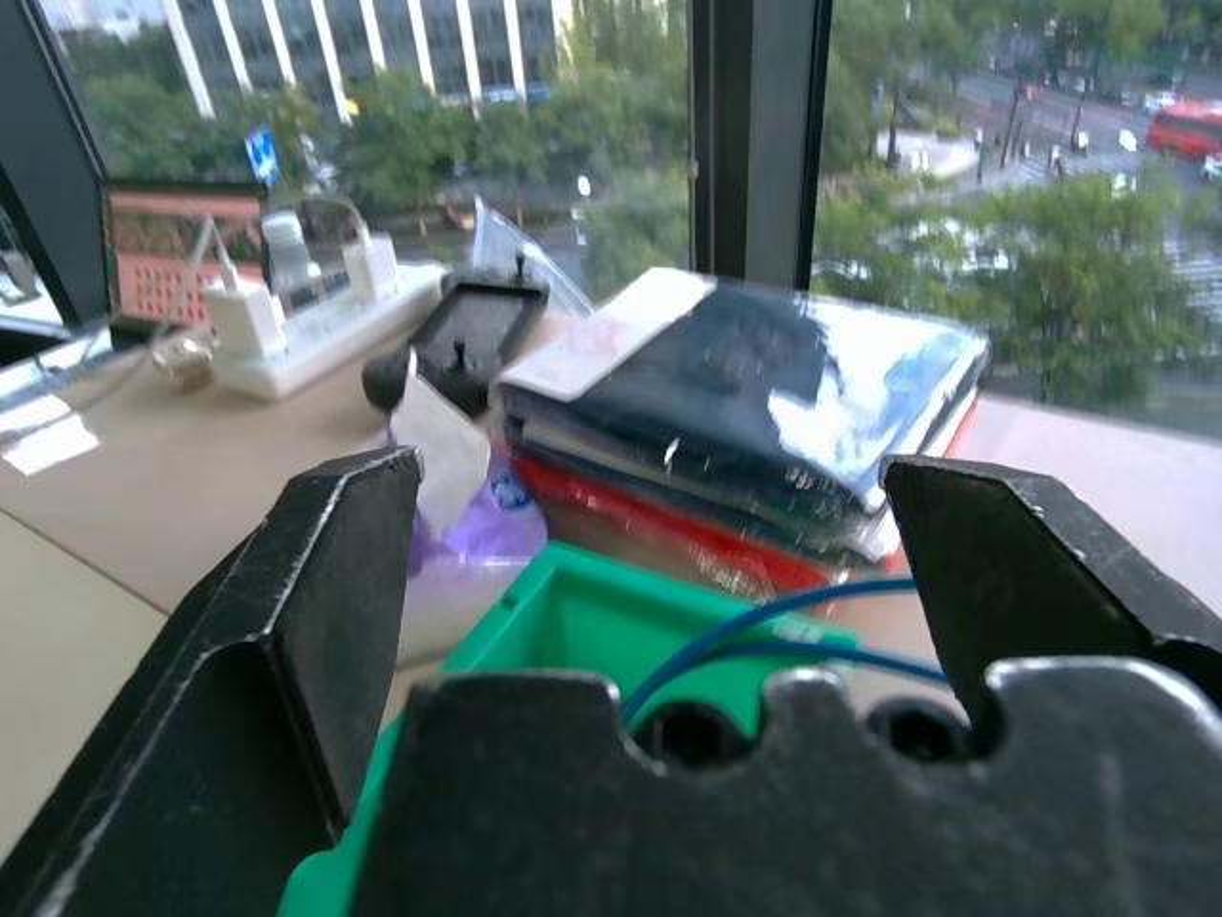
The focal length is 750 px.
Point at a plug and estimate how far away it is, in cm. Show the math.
Location: (243, 314)
Endpoints: (234, 277), (258, 356)
Apparent size = sqrt((258 - 234)^2 + (356 - 277)^2) = 83 px
True size ≈ 6.8 cm
Depth = focal length * true size / apparent size = 750 * 6.8 / 83 = 61.4 cm
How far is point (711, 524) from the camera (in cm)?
38.6
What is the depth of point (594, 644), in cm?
30.9
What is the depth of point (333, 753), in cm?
6.6
